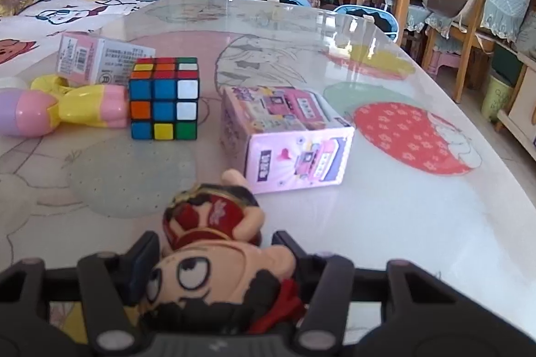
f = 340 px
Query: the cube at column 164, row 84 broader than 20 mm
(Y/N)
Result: Y
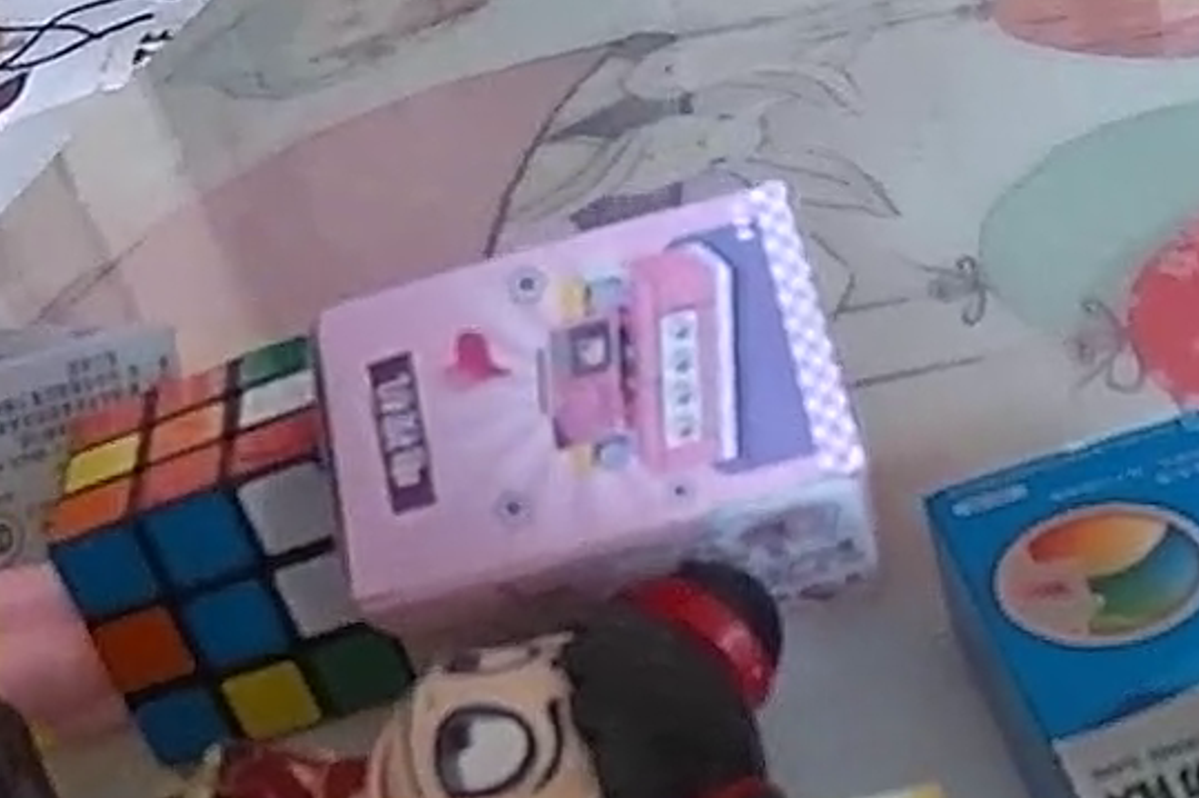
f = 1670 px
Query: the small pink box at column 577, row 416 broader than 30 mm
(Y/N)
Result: Y
